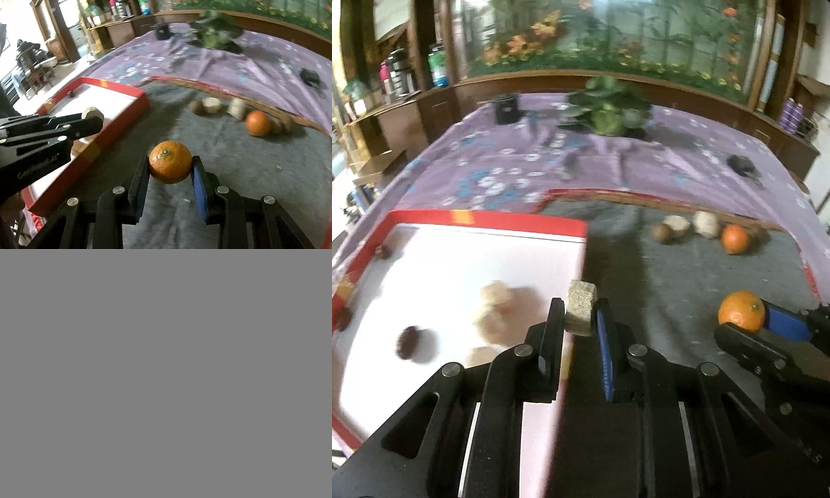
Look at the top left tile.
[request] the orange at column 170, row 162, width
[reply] About 3.2 centimetres across.
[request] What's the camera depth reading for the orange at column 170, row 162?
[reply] Roughly 10.5 centimetres from the viewpoint.
